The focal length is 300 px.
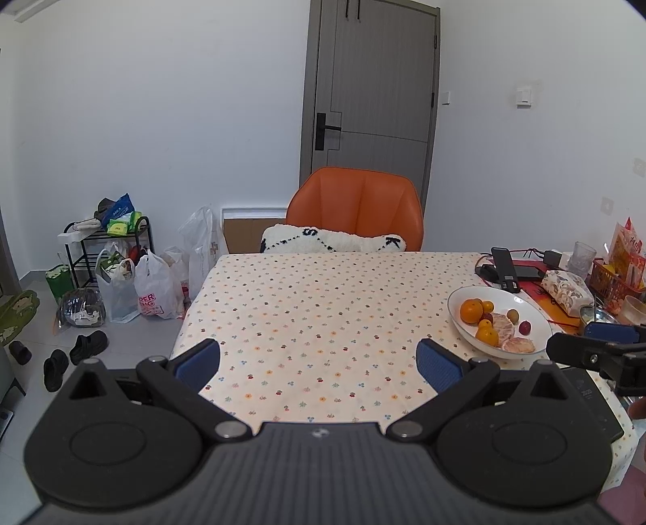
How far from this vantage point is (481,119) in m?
1.295

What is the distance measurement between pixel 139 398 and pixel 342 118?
1881mm

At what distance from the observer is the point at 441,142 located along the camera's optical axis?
1.710 meters

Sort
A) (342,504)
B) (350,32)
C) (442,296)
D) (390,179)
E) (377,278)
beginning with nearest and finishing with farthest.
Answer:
(342,504), (442,296), (377,278), (390,179), (350,32)

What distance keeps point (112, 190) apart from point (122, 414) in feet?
6.983

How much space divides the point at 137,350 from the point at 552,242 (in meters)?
2.001

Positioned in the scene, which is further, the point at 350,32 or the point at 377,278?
the point at 350,32

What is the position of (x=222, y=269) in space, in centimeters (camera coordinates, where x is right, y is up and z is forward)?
(-20.8, 0.1, 61.8)

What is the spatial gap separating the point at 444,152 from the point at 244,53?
1388 mm

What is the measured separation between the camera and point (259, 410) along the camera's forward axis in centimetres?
31.2

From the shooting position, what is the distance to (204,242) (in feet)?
5.358

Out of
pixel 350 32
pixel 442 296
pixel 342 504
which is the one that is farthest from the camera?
pixel 350 32

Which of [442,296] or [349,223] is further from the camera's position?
[349,223]

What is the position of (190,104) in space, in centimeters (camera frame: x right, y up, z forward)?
(-78.2, 99.8, 149.4)

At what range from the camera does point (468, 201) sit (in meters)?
1.507

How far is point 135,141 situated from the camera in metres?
1.512

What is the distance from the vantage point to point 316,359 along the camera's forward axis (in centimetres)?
39.9

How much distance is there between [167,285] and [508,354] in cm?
156.5

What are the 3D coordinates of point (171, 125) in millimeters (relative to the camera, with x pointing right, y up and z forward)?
(-910, 887, 1524)

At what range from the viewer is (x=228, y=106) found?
154.5 centimetres

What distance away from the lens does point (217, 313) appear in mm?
476

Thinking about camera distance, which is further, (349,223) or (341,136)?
(341,136)

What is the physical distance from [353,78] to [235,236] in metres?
1.236
